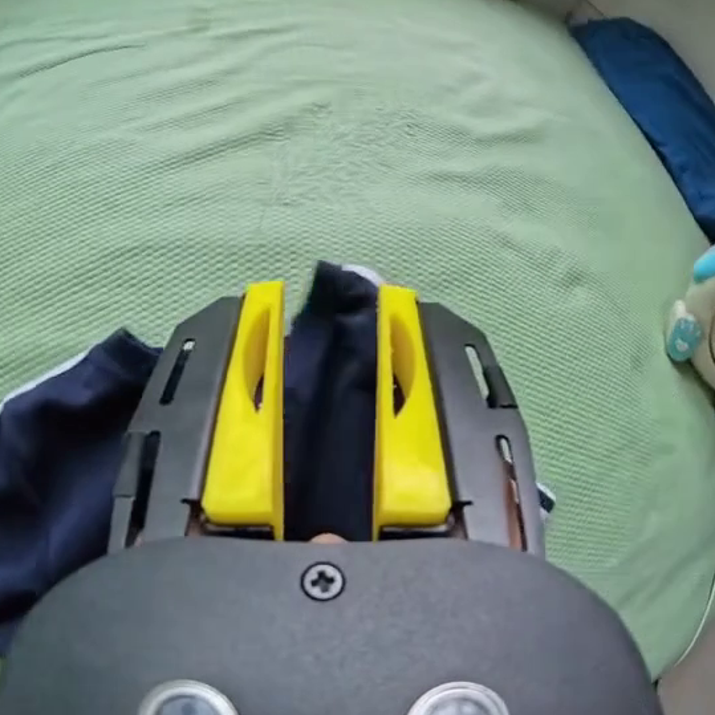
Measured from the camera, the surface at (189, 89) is 14.7 in away.
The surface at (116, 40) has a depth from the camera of 14.3 in.
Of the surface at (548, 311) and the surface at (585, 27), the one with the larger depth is the surface at (585, 27).
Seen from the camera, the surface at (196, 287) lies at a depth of 12.2 in.
